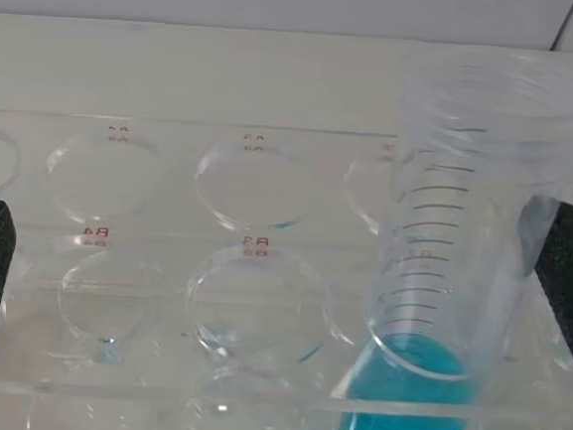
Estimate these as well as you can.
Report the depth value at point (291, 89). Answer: Around 31.6 centimetres.
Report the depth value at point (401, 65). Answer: Around 34.2 centimetres.
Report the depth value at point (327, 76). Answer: Around 32.6 centimetres.
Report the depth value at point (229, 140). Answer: Around 28.5 centimetres.
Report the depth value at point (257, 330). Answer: Around 21.6 centimetres.
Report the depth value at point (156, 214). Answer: Around 25.0 centimetres.
